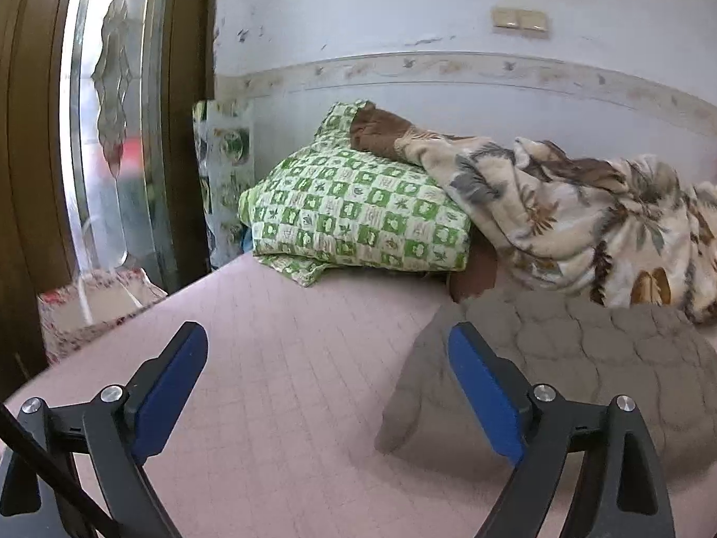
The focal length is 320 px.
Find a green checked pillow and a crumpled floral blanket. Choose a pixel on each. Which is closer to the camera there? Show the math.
Green checked pillow: pixel (357, 210), depth ≈ 63.2 cm
Crumpled floral blanket: pixel (593, 210), depth ≈ 52.4 cm
Compare the depths: 52.4 < 63.2
Closer to the camera: crumpled floral blanket
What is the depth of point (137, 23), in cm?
70.9
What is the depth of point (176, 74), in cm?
89.7
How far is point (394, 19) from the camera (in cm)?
81.9
